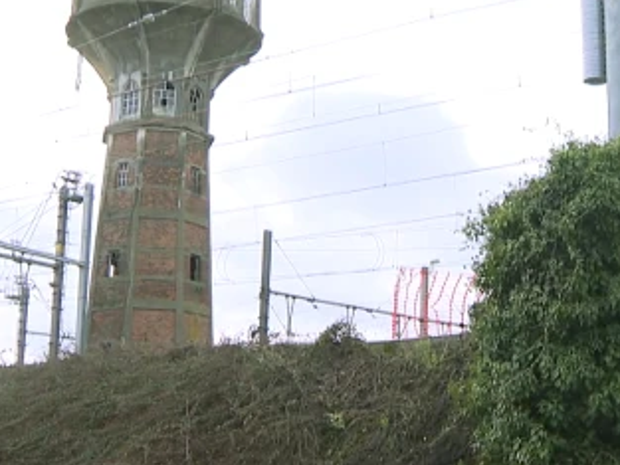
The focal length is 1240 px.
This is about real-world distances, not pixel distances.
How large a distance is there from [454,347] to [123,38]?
748 inches

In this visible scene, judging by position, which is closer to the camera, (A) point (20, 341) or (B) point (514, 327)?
(B) point (514, 327)

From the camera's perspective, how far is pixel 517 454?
13.2 metres

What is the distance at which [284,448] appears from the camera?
16253 millimetres

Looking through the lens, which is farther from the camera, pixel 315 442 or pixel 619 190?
pixel 315 442

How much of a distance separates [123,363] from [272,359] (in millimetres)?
3710

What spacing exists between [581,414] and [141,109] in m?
23.2

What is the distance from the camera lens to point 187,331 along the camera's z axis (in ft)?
112

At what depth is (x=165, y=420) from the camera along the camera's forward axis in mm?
17851

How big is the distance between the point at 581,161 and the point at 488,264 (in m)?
1.61

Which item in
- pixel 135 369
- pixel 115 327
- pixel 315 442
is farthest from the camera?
pixel 115 327

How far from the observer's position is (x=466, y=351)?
1618 centimetres

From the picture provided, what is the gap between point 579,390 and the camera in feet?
42.9

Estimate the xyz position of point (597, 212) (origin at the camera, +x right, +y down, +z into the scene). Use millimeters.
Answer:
(3117, -205, 13273)

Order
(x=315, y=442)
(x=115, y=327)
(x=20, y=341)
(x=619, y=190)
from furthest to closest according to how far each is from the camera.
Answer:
(x=20, y=341) > (x=115, y=327) > (x=315, y=442) > (x=619, y=190)

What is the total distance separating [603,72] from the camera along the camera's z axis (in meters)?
14.3

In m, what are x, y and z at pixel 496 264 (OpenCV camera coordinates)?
(2.12, 0.37, 14.07)

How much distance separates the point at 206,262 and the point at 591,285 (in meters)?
22.9

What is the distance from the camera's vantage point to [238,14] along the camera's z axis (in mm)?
33564

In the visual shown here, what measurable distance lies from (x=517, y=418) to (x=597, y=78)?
13.5 feet

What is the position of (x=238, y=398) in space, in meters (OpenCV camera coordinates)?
(-0.95, 2.28, 17.61)

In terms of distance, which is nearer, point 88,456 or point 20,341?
point 88,456

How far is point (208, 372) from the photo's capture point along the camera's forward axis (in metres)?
18.6
